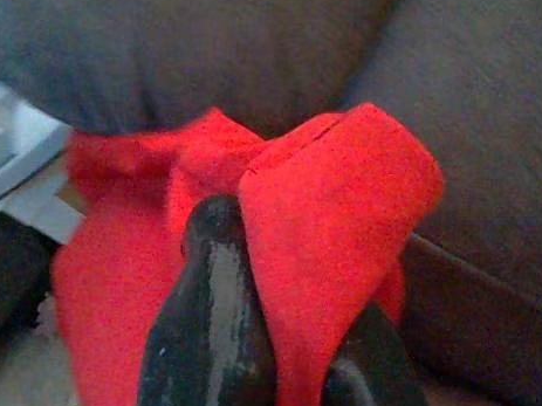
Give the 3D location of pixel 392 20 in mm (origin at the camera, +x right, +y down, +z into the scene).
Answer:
(53, -80, 213)

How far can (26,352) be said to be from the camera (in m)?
0.926

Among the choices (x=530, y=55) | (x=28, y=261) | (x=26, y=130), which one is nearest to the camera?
(x=530, y=55)

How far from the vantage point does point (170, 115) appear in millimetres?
197

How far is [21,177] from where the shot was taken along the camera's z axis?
21.74 inches

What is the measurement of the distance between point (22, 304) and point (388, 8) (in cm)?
91.1

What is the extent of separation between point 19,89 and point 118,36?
0.246 ft

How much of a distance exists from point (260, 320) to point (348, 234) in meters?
0.016

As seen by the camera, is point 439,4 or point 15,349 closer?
point 439,4

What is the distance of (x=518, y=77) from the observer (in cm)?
16.6

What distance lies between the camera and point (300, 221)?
64 mm

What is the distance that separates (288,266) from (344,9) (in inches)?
7.32

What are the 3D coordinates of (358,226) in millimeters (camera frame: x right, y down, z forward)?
(12, 3, 64)

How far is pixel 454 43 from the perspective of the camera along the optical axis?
187mm

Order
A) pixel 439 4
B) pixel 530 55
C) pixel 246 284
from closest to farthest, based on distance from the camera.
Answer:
pixel 246 284
pixel 530 55
pixel 439 4

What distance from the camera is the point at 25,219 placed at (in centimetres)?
61.0

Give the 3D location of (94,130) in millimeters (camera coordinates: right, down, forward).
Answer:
(-84, -34, 218)

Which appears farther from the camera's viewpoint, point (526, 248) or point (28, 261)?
point (28, 261)

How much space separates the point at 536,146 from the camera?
155 mm

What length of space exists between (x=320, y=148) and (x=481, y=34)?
141mm

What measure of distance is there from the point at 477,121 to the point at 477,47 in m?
0.031

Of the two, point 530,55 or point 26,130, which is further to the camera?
point 26,130

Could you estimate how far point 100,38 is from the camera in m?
0.186
